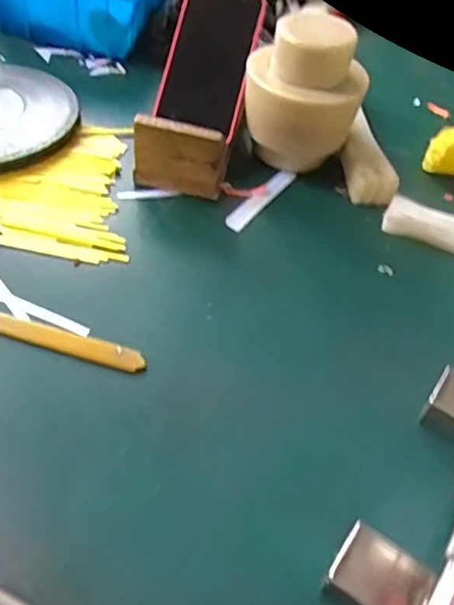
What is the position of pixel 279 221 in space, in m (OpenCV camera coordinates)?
(0.048, -0.074, 0.534)

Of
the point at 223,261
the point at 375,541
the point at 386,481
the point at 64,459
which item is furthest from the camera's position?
the point at 223,261

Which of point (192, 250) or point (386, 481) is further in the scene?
point (192, 250)

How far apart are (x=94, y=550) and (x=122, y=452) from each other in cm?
6.3

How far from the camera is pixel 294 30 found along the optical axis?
20.26 inches

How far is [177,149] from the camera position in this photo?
517 mm

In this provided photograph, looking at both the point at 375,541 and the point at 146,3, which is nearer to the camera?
the point at 375,541

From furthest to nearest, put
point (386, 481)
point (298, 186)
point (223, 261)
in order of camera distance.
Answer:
point (298, 186) > point (223, 261) > point (386, 481)

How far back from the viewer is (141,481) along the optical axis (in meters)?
0.366

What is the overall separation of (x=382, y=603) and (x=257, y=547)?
0.270ft

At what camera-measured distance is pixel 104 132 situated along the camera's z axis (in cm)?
59.2

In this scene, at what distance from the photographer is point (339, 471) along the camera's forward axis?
0.404 meters

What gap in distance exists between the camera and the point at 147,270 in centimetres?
47.6

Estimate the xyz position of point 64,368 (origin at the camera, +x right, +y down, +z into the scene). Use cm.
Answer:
(-11.4, 4.6, 39.8)

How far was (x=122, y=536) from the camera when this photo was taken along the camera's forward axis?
1.119 ft

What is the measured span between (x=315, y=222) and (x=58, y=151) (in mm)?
256

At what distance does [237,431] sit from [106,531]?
115 mm

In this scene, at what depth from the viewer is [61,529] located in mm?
335

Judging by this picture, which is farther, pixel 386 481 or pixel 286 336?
pixel 286 336

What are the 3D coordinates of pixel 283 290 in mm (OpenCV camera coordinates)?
(46, -10, 486)

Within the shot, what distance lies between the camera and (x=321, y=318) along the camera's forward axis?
478 millimetres

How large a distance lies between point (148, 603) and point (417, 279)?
0.335 metres

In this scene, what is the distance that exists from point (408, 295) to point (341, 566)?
250 millimetres
